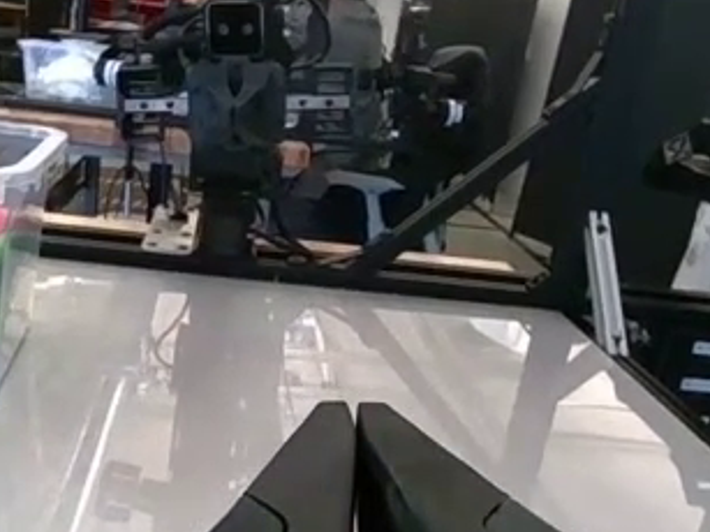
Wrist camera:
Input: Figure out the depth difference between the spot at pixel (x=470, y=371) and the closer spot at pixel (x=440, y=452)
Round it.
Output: ~54 cm
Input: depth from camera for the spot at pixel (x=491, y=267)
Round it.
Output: ~91 cm
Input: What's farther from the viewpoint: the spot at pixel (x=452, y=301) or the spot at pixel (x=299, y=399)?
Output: the spot at pixel (x=452, y=301)
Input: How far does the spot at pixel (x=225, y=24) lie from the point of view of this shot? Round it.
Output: ~58 cm
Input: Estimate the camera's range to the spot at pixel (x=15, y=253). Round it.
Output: ~44 cm
